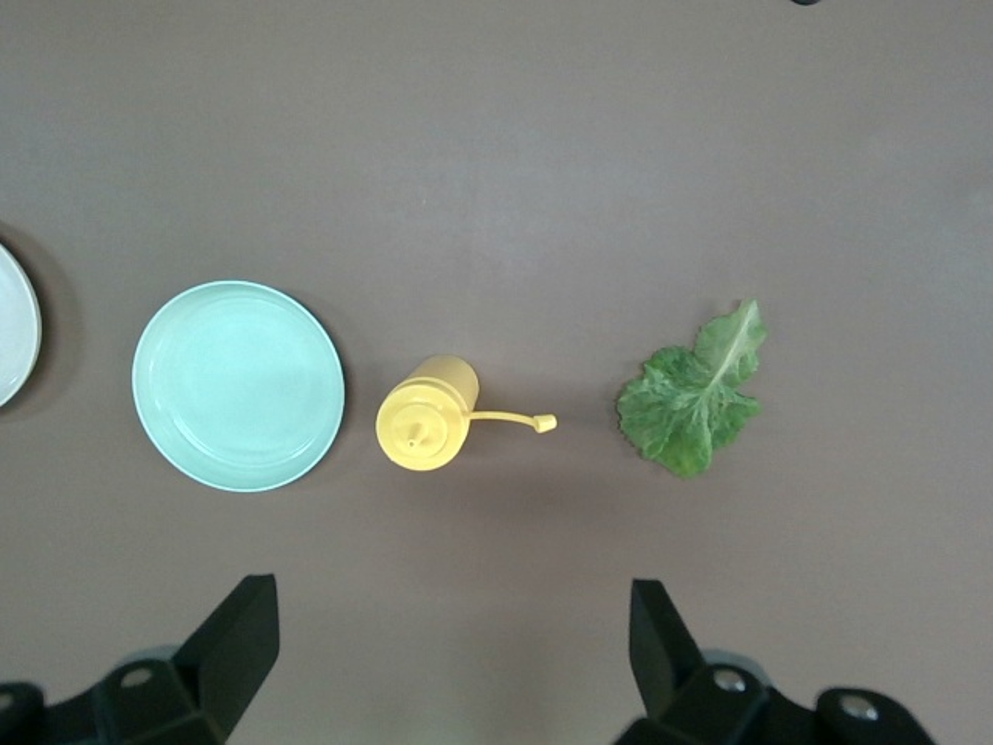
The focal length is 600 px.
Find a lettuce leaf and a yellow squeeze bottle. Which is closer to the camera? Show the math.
Lettuce leaf: pixel (694, 393), depth: about 55.1 cm
Yellow squeeze bottle: pixel (427, 416), depth: about 40.0 cm
Comparison: 40.0 < 55.1
Answer: yellow squeeze bottle
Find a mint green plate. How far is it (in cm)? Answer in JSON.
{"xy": [236, 387], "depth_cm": 56.9}
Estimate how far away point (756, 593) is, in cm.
59.8
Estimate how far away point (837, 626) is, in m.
0.601
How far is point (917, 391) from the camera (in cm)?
56.4
